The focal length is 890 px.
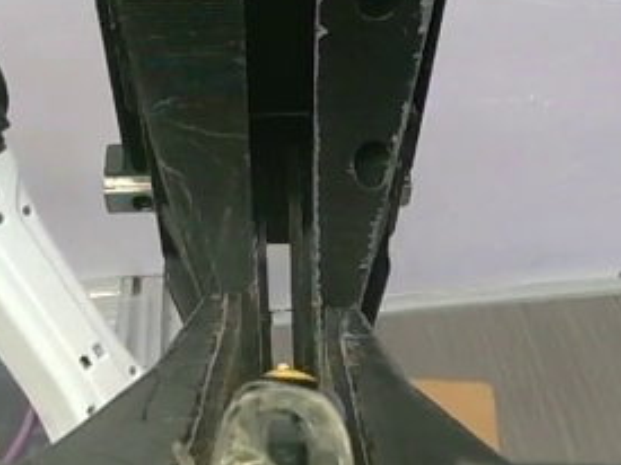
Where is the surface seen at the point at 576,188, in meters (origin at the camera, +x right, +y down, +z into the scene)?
(0.249, -0.041, 0.828)

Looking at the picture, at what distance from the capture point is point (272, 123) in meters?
0.188

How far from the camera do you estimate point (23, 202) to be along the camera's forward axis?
471 millimetres

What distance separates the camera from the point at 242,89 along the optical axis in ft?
0.540

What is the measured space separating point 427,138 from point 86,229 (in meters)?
0.319

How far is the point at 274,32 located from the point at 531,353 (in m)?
0.643

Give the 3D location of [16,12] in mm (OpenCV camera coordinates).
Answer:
(-226, -169, 673)

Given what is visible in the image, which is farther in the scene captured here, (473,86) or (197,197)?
(473,86)

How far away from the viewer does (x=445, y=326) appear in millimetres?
795

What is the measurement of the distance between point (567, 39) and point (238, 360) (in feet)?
2.206

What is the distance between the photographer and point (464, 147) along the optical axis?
0.788 meters

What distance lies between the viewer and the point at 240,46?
160 millimetres

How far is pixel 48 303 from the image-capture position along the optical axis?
0.471m

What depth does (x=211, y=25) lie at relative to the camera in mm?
157

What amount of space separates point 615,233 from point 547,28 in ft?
0.808

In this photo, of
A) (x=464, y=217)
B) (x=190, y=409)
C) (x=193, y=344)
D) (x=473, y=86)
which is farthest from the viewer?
(x=464, y=217)

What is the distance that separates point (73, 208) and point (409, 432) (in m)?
0.737

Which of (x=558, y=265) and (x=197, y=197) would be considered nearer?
(x=197, y=197)

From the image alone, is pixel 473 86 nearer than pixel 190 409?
No

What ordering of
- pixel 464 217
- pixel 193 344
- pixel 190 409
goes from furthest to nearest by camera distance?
pixel 464 217 → pixel 193 344 → pixel 190 409

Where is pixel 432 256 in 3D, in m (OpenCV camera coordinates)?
(0.118, 0.023, 0.862)

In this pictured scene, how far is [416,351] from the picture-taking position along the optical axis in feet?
2.535

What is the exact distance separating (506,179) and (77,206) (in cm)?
39.0
